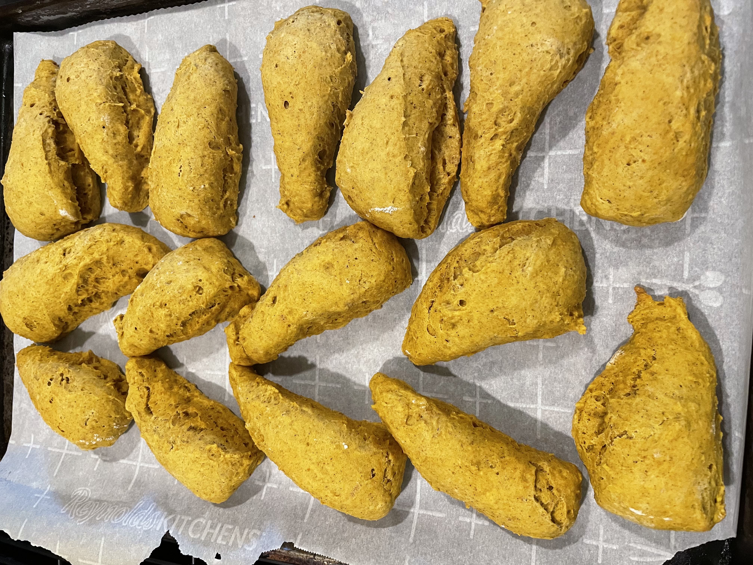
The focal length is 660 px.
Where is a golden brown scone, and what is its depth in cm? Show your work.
Position in the image: (656, 424)
Opposite edges: (644, 291), (658, 528)
Apparent span = sqrt((658 - 644)^2 + (528 - 291)^2) = 237 px
Physical span ≈ 9.7 cm
Distance = focal length * physical span / apparent span = 660 * 9.7 / 237 = 27.0 cm
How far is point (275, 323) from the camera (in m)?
0.32
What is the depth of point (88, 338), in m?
0.39
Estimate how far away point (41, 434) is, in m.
0.39
